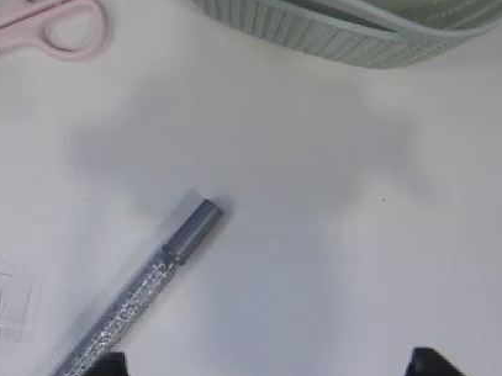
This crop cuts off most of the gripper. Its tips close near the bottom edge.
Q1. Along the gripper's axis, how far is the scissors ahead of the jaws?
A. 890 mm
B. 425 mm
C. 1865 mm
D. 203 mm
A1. D

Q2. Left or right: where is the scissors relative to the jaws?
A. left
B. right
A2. A

